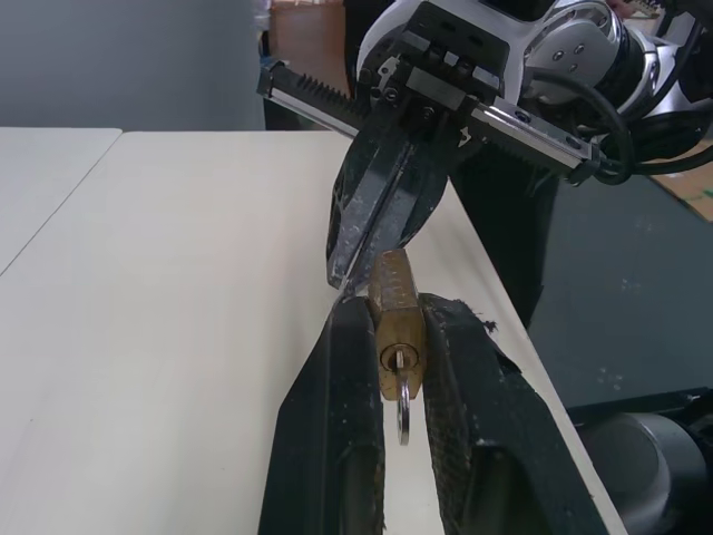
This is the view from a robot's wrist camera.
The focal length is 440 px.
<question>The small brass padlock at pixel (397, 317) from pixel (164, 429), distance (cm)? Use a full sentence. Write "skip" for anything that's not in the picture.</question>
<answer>The Euclidean distance from the small brass padlock at pixel (397, 317) to pixel (164, 429) measures 20.9 centimeters.</answer>
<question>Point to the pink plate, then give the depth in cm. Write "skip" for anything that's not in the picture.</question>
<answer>skip</answer>
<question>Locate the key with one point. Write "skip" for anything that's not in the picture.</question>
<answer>(401, 362)</answer>
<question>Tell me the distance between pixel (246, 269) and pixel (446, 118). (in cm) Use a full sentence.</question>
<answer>The 3D distance between pixel (246, 269) and pixel (446, 118) comes to 23.9 centimeters.</answer>
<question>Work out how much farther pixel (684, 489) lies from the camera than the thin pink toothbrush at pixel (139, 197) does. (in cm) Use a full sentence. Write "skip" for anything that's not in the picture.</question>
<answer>skip</answer>
